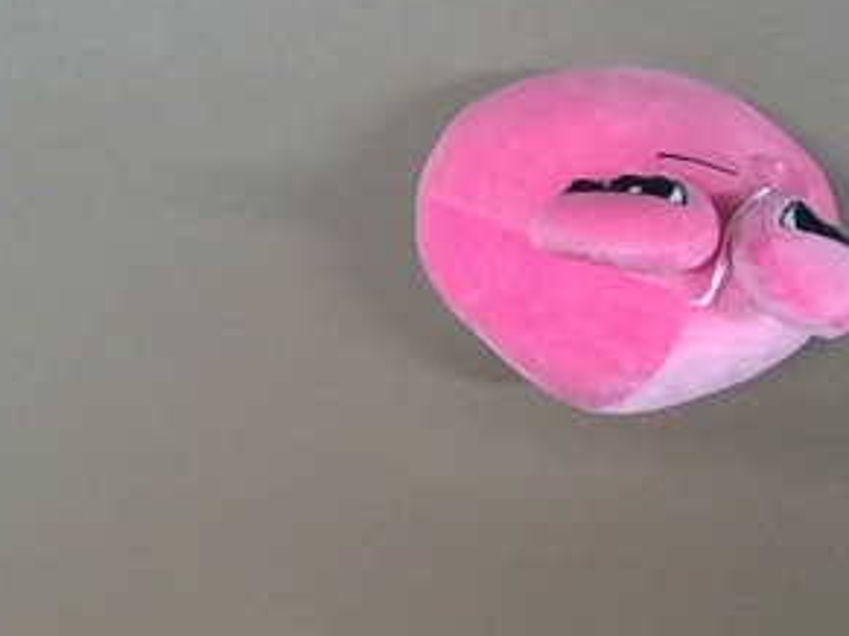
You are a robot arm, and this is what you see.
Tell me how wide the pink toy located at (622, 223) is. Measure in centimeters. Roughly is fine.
16
